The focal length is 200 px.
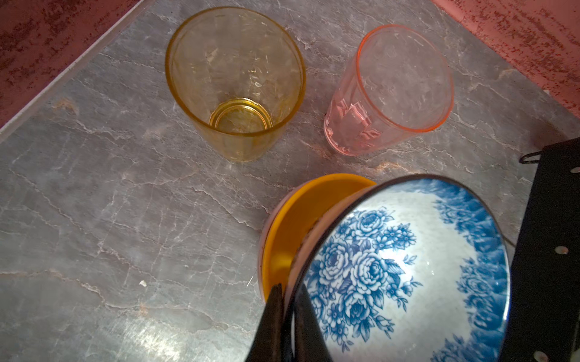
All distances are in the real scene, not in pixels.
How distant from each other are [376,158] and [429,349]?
0.169m

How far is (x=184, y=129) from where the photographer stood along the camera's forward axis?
199 mm

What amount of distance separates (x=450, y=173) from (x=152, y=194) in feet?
1.096

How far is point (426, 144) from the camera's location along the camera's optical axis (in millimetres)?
257

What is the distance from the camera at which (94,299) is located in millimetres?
161

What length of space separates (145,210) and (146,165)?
0.126 feet

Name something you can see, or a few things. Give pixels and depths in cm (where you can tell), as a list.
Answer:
- pink glass tumbler [392,90]
- yellow bowl [288,225]
- amber glass tumbler [235,81]
- blue-and-white flower bowl [408,266]: 12.5 cm

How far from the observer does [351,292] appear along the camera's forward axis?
0.124m

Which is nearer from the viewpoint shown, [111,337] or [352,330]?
[352,330]

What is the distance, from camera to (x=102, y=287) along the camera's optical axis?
164mm

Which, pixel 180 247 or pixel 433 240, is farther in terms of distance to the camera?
pixel 180 247

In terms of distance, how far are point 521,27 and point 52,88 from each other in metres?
0.592

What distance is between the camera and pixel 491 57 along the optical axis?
12.35 inches

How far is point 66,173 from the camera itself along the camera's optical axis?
6.81 inches

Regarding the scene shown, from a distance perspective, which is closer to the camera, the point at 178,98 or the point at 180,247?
the point at 178,98

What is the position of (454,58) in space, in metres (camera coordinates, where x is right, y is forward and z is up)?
(0.243, 0.298, 0.166)

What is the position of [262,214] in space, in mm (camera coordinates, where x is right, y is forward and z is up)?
(-25, 198, -31)

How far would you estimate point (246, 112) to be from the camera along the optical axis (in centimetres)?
21.1
